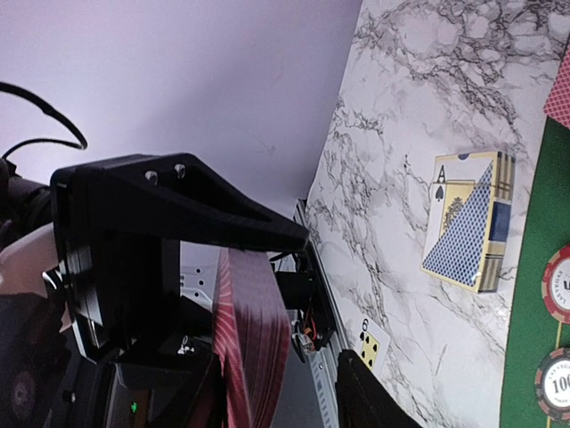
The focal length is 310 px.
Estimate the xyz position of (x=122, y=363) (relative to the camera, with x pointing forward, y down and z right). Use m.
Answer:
(0.117, 0.069, -0.071)

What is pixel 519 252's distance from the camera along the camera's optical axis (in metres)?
0.149

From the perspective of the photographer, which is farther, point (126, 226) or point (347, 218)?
point (347, 218)

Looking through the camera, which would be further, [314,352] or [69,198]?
[314,352]

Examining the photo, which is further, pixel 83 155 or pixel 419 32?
pixel 83 155

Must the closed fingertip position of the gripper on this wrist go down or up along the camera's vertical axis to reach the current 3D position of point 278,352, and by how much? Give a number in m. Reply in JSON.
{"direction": "up", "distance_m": 0.017}

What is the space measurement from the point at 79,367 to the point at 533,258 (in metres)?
5.271

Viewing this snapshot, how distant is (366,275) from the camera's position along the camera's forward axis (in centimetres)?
33.9

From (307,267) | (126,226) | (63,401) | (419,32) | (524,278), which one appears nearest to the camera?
(126,226)

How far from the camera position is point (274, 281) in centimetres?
8.8

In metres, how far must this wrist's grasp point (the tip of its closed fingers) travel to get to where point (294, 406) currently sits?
0.517

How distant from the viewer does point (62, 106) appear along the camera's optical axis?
1.520 feet

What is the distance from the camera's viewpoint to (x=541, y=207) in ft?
0.440

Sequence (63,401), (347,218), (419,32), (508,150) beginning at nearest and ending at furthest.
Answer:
(508,150) → (419,32) → (347,218) → (63,401)

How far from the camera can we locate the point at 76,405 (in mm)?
3054

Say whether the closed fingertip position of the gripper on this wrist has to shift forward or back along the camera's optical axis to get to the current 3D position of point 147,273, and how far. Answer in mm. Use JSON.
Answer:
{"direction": "forward", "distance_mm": 49}

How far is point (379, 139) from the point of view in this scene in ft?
1.136

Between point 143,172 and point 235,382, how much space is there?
0.263 ft

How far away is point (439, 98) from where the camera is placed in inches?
9.41

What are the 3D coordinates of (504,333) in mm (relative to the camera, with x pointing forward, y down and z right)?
(148, 78, 145)

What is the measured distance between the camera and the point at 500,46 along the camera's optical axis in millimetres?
164

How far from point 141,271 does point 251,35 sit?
45.7 centimetres

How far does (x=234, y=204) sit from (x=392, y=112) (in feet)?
0.872

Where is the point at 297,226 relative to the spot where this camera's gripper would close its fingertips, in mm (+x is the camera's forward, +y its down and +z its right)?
(23, -46, 7)

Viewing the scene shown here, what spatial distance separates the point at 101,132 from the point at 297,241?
1.818 ft

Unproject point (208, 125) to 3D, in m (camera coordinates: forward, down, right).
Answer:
(0.541, -0.159, -0.126)

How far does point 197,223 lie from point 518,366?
0.195 m
